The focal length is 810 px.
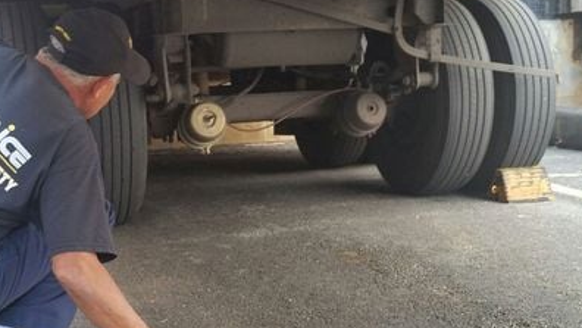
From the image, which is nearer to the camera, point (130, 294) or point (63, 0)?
point (130, 294)

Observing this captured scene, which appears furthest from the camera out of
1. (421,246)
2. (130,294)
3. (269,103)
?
(269,103)

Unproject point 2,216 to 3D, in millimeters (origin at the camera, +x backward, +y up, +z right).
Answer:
(-2323, -154, -842)

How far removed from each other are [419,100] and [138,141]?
1920 millimetres

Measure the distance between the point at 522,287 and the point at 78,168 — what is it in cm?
215

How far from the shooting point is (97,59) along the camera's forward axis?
2354mm

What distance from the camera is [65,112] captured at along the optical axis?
7.52 feet

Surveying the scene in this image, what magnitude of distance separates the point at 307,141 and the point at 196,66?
2.13 m

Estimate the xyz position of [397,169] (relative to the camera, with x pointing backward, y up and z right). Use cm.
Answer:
(-564, -4, 74)

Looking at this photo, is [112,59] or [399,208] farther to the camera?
[399,208]

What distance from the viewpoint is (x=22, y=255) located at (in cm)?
244

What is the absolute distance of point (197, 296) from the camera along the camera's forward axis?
11.5 ft

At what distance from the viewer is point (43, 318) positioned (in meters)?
2.53

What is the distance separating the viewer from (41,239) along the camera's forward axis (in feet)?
8.04

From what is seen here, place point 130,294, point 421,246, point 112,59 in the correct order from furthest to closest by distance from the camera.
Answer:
point 421,246 → point 130,294 → point 112,59

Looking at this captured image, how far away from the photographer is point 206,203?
5.44 metres

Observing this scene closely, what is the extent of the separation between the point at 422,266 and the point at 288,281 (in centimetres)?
67

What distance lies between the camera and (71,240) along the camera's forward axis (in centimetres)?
217

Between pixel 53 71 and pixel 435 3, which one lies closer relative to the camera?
pixel 53 71

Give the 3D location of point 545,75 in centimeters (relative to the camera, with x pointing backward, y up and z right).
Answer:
(-526, 57, 164)

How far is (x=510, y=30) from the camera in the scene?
210 inches

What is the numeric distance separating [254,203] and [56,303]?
2.88m

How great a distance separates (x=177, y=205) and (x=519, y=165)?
2.29 meters
